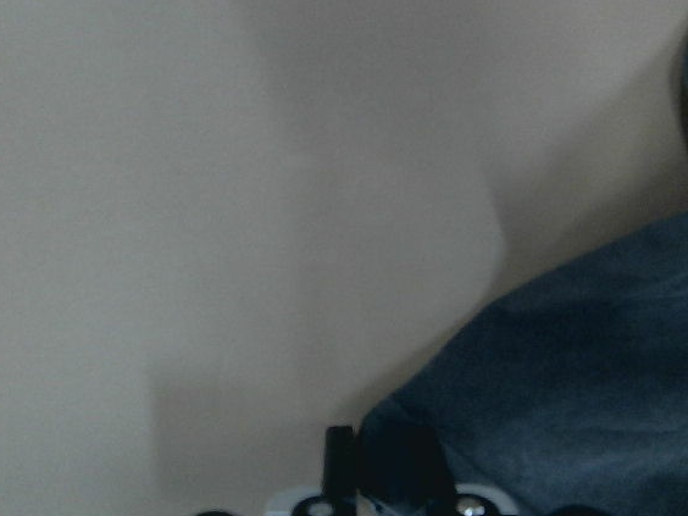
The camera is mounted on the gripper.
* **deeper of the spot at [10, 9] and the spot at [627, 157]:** the spot at [627, 157]
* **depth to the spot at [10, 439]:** 13.2 cm
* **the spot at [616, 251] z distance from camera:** 15.5 cm
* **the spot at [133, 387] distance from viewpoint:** 13.6 cm
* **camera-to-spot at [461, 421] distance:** 14.8 cm
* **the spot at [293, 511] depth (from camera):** 11.0 cm
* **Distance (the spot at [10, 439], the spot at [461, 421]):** 11.0 cm
